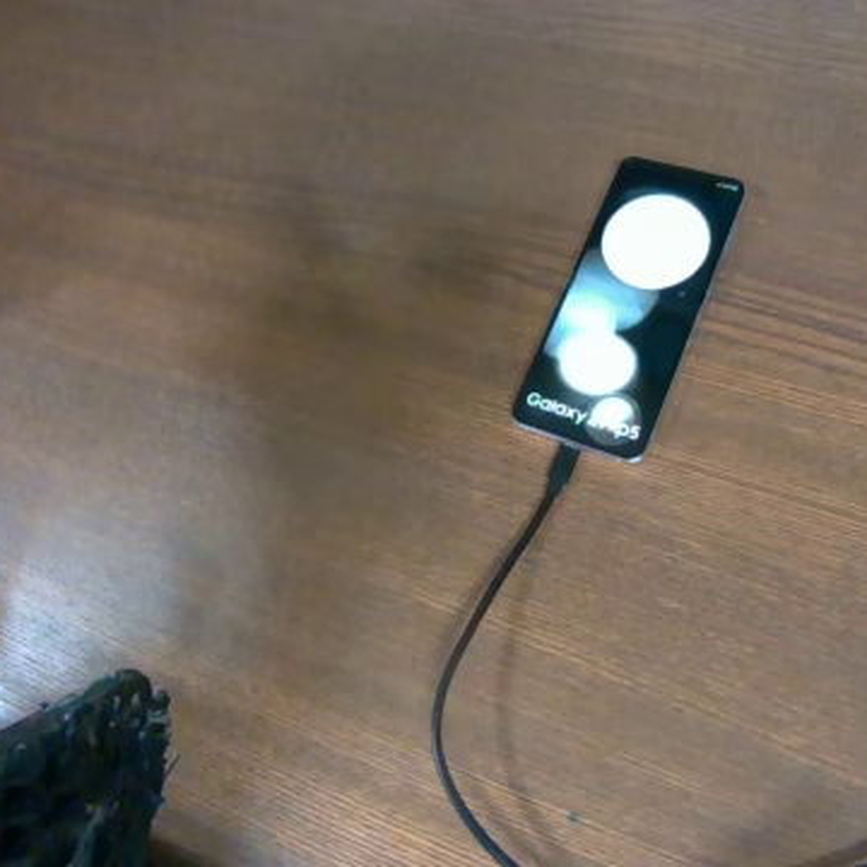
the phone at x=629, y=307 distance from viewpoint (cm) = 40.8
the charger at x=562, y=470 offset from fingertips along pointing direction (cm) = 27.2
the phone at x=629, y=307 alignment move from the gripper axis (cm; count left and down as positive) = -4.4, 3.9
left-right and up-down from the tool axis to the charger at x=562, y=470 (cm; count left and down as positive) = -0.9, 10.7
